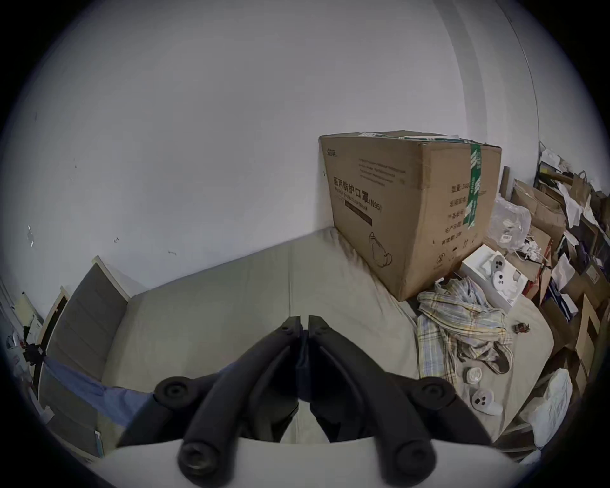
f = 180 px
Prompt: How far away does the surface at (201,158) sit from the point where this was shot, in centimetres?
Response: 65.9 centimetres

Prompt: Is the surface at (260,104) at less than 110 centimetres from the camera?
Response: yes

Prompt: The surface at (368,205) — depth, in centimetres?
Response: 57.9 centimetres

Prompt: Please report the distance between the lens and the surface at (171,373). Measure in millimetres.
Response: 420 millimetres

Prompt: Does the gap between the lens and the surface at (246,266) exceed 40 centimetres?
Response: yes

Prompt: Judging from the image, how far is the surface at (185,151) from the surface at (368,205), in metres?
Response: 0.798 metres

